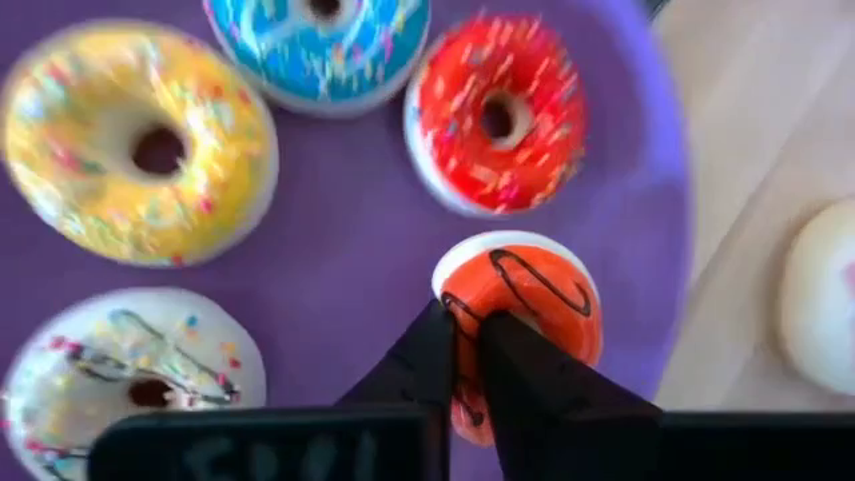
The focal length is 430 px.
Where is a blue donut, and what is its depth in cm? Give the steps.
Position in the image: (321, 48)
Edge pixels: (231, 58), (417, 58)
Size in the image = 417 − 231 = 186 px
Physical size ≈ 4.5 cm
Distance from the camera = focal length × physical size ÷ size in the image = 430 × 4.5 ÷ 186 = 10.4 cm
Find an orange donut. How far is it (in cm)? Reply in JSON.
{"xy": [525, 310], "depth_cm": 10.0}
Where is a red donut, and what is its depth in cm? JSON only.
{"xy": [501, 119], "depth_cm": 12.5}
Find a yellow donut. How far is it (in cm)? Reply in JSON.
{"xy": [138, 147], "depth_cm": 10.2}
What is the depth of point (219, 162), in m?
0.10
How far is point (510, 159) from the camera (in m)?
0.12
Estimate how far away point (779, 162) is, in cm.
19.1
